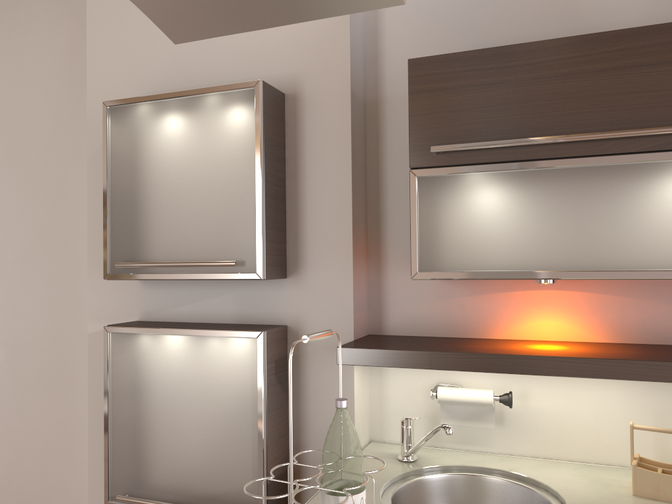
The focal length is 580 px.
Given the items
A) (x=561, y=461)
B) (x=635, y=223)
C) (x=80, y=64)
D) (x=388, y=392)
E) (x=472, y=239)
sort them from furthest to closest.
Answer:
(x=80, y=64) > (x=388, y=392) > (x=561, y=461) > (x=472, y=239) > (x=635, y=223)

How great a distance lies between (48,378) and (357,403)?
4.63 ft

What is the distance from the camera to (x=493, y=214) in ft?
4.90

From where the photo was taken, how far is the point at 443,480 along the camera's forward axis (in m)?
1.66

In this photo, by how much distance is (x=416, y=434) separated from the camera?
1.87 m

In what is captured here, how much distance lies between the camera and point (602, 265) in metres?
1.40

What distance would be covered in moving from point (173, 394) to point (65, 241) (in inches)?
38.0

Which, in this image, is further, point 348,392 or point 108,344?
point 108,344

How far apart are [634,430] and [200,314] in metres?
1.39

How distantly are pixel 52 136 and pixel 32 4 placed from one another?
23.1 inches

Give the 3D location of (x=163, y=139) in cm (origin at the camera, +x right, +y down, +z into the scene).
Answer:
(-55, -36, 186)

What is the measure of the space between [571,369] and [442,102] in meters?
0.75

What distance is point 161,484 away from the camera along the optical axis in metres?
1.85

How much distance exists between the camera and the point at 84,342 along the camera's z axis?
2364 millimetres

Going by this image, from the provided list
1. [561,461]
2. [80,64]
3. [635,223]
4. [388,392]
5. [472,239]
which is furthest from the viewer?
[80,64]

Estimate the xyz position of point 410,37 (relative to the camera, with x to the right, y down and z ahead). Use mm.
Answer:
(242, -699, 1894)

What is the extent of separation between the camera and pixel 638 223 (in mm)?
1374

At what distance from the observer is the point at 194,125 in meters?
1.82

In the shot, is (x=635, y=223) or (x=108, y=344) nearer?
(x=635, y=223)

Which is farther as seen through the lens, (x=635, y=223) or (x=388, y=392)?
(x=388, y=392)

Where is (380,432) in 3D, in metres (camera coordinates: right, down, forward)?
(0.15, 0.59, 1.91)

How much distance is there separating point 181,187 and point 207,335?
0.47 m

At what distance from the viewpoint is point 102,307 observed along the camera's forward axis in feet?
7.03
